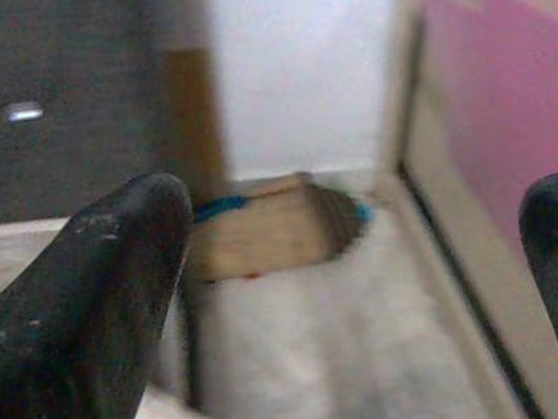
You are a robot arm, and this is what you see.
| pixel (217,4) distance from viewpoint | 92.2 centimeters |
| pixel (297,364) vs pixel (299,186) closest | Pixel (297,364) |
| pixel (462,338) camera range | 95.3 centimeters |
